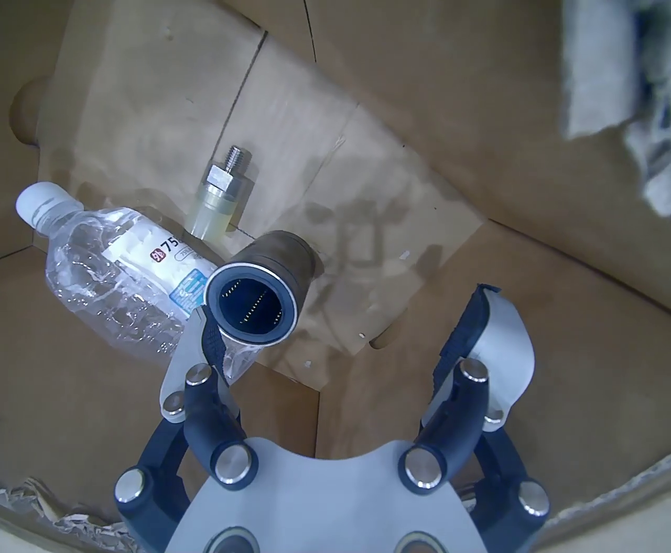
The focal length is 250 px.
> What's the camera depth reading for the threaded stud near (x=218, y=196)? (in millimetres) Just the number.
167
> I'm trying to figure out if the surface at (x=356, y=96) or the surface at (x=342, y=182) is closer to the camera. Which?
surface at (x=356, y=96)
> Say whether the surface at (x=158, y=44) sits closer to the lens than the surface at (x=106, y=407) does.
Yep.
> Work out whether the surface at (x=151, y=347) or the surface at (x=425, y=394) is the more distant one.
surface at (x=151, y=347)
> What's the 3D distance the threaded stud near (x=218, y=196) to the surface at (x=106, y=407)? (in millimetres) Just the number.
159
